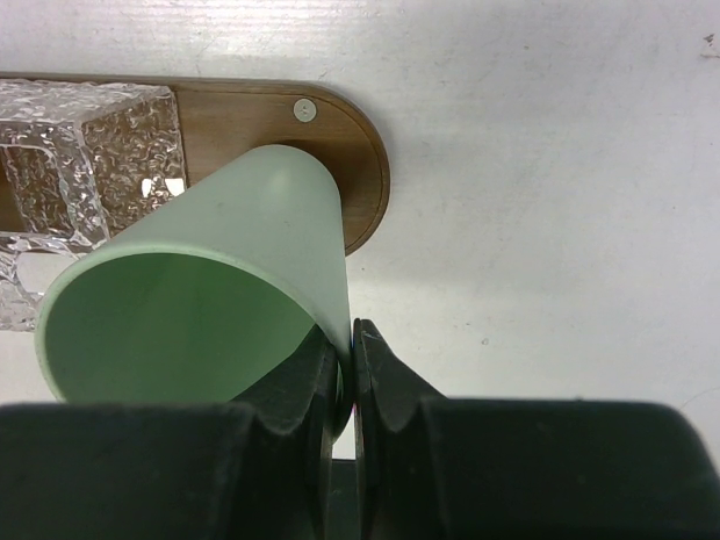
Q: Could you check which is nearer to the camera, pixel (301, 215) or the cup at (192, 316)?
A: pixel (301, 215)
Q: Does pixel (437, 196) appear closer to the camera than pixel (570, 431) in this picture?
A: nope
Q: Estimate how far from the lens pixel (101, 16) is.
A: 23.2 cm
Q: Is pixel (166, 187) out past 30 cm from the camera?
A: nope
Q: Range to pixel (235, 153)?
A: 23.9 cm
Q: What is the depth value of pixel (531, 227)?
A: 27.8 cm
